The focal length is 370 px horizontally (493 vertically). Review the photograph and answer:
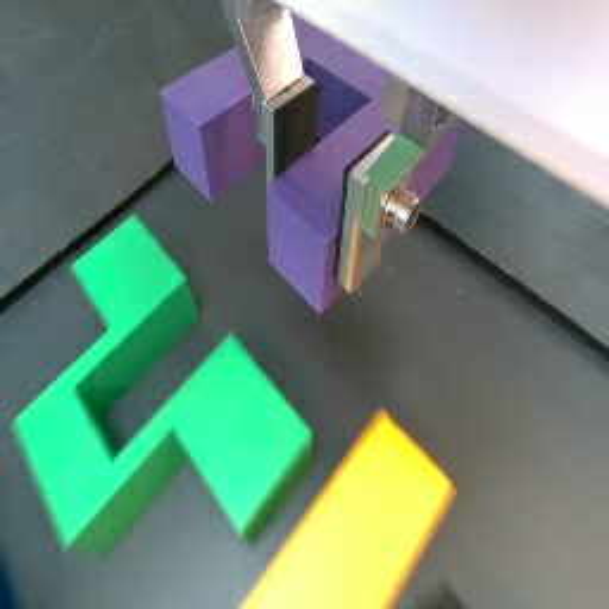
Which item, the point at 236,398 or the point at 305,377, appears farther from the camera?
the point at 305,377

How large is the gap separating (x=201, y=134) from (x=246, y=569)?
0.154m

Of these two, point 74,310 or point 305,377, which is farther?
point 74,310

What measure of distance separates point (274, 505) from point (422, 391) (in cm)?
9.5

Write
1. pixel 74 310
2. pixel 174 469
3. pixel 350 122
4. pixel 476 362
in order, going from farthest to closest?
pixel 74 310 > pixel 476 362 > pixel 174 469 > pixel 350 122

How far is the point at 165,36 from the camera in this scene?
288 mm

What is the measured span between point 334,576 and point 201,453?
7.1 cm

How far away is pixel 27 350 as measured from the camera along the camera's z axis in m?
0.235

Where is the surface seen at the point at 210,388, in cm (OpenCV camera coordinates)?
(-4.3, 3.0, 18.5)

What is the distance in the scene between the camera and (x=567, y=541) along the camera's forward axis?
175 millimetres

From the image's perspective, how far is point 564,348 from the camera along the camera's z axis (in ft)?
0.714

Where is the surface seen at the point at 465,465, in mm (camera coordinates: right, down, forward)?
(87, 61, 192)

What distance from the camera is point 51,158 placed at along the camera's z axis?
253 mm

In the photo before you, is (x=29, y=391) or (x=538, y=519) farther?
(x=29, y=391)

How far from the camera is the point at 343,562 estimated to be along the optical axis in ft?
0.467

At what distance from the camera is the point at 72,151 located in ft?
0.853

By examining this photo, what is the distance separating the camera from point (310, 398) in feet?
0.694

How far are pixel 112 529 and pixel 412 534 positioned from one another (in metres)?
0.138

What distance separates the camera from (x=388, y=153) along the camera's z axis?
122mm

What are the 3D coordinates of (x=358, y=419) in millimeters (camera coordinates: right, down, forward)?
(33, 46, 205)

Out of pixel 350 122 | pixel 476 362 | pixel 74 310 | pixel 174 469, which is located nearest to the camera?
pixel 350 122

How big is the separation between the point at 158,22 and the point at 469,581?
33.9 cm

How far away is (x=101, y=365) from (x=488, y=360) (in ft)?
0.711
